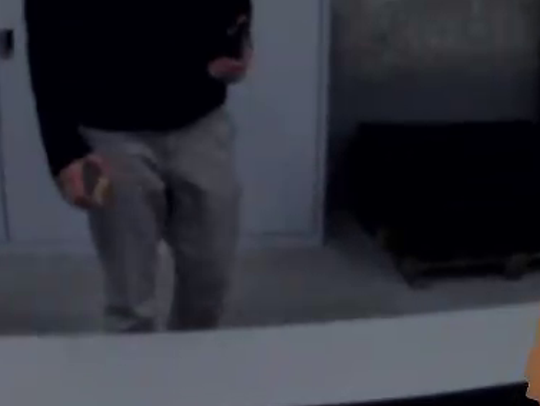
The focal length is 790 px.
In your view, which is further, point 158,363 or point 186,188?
point 186,188

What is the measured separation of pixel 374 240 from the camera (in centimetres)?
377.9

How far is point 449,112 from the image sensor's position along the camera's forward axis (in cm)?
409.8

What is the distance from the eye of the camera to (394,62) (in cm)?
398.4

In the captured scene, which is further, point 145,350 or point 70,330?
point 70,330

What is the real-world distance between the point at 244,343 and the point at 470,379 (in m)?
0.327

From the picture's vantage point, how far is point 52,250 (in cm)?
354.1

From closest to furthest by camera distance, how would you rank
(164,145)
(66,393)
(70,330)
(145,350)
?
(66,393) → (145,350) → (164,145) → (70,330)

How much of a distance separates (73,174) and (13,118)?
6.374 feet

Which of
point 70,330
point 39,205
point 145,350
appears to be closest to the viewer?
point 145,350

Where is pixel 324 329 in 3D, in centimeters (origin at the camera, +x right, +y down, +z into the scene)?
(8.1, 18.6, 115.8)

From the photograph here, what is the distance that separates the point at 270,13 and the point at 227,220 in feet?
5.651

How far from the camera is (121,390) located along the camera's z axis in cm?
96.5

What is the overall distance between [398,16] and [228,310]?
1.845 metres

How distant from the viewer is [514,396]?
3.027 ft

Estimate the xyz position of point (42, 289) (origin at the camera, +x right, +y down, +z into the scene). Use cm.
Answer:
(-96.0, 36.5, 321.6)

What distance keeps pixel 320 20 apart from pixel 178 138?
72.29 inches

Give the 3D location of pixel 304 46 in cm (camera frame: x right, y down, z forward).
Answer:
(15.4, -68.8, 344.1)

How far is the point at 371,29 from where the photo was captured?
3.923 metres

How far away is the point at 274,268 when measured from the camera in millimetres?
3411

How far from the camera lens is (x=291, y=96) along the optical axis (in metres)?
3.502

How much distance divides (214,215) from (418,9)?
97.56 inches

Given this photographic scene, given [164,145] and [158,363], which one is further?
[164,145]
